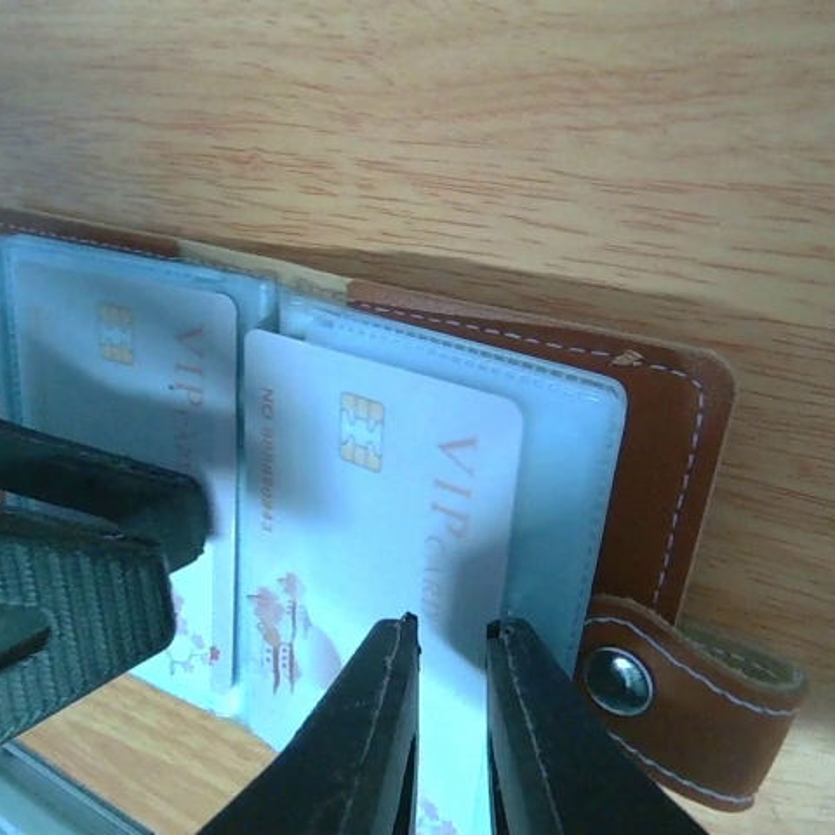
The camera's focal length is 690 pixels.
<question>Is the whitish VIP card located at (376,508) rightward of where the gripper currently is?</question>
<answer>No</answer>
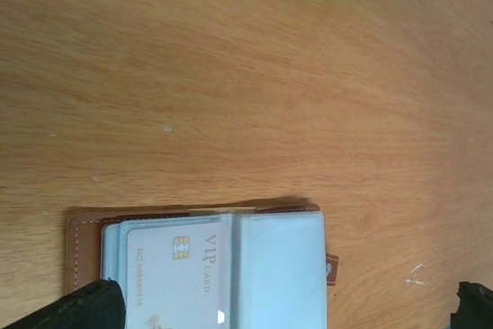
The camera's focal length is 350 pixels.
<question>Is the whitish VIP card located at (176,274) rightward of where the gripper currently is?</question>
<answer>No</answer>
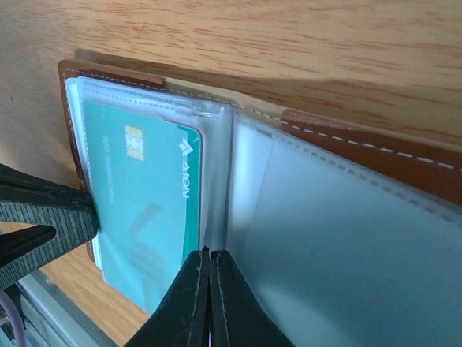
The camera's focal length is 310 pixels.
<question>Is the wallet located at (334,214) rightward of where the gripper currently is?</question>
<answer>Yes</answer>
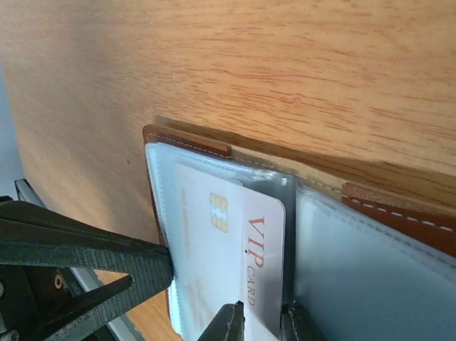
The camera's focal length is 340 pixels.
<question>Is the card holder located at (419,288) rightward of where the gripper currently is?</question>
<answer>Yes</answer>
